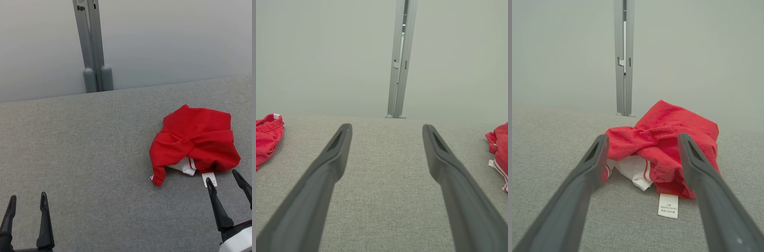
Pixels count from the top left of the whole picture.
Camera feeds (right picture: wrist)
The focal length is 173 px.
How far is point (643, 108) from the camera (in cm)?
84.7
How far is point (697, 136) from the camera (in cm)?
23.7
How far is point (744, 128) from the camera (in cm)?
79.8
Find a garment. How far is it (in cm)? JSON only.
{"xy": [658, 140], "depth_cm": 25.1}
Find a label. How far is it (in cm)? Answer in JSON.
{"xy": [668, 205], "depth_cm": 23.9}
